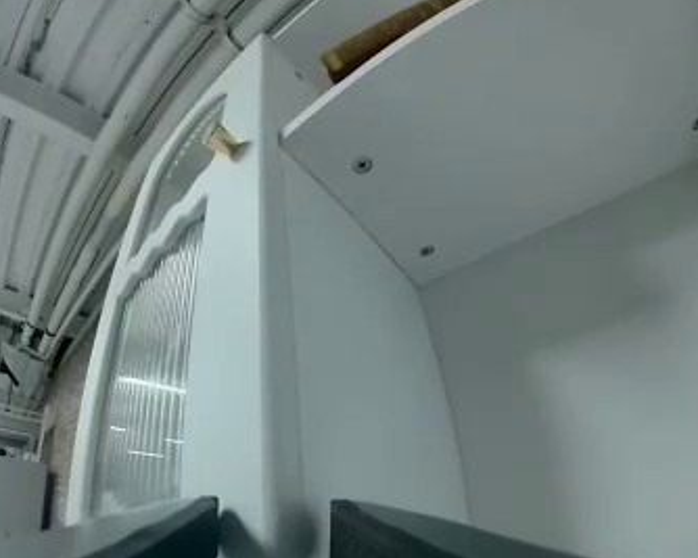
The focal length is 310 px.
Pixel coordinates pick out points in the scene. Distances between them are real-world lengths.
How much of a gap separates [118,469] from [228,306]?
6.92 inches

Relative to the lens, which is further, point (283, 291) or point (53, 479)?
point (53, 479)

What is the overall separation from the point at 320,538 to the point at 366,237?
244 mm

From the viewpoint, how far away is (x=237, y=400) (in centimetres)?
10.5

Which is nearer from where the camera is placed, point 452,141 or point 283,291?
point 283,291

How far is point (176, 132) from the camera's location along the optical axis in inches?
18.30

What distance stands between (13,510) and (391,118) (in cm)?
243.8

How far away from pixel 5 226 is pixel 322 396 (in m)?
2.57

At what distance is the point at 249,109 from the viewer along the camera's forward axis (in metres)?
0.21

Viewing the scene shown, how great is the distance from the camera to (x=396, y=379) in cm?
20.5

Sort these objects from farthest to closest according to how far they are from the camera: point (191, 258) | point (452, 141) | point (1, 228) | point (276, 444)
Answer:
point (1, 228) > point (452, 141) > point (191, 258) > point (276, 444)

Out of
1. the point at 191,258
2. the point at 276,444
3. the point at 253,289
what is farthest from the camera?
the point at 191,258

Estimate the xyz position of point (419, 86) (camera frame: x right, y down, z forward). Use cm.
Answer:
(4.9, -12.8, 20.7)

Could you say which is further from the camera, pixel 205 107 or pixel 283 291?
pixel 205 107

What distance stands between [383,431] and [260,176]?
14.3 cm

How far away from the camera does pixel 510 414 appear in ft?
0.89

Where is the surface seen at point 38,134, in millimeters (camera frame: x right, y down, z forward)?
(-1478, -843, 1111)

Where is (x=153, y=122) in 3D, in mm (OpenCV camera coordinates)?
(-855, -778, 1271)

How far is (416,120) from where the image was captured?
0.741 ft

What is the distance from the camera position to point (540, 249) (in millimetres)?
329

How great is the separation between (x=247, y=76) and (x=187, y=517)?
33.1cm

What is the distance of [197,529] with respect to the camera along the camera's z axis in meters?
0.06

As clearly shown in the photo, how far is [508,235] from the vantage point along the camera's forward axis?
1.105 feet
